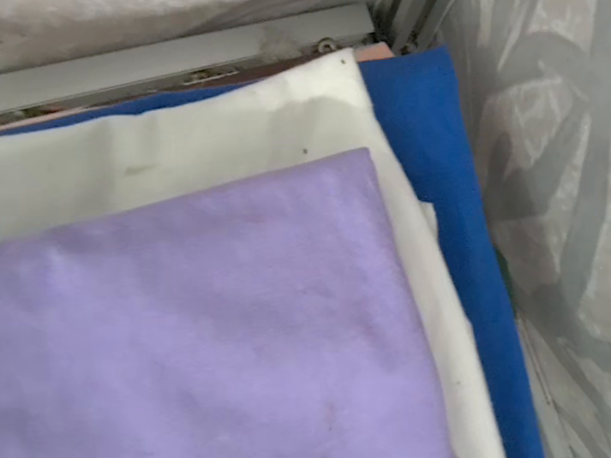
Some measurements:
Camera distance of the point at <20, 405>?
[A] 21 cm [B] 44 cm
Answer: A
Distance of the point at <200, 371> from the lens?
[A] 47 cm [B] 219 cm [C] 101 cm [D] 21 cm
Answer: D
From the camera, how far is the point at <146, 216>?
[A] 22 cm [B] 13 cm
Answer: A
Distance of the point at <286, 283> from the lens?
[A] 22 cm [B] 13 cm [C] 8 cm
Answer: A
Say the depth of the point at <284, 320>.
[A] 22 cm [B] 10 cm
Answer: A
